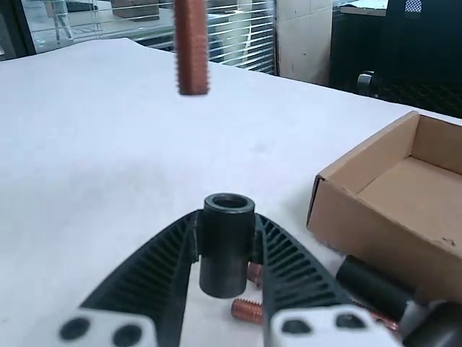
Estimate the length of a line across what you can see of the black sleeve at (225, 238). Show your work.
Real span ≈ 4.2 cm
Edges: (220, 298), (229, 193)
Span in pixels = √((229 − 220)² + (298 − 193)²) = 105 px
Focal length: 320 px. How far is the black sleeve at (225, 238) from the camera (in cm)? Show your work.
Depth = focal length × real span ÷ span in pixels = 320 × 4.2 ÷ 105 = 12.8 cm
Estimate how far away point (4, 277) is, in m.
0.196
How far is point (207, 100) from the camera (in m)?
0.437
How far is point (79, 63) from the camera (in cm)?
58.2
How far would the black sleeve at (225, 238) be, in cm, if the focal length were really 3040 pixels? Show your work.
Depth = focal length × real span ÷ span in pixels = 3040 × 4.2 ÷ 105 = 121.6 cm
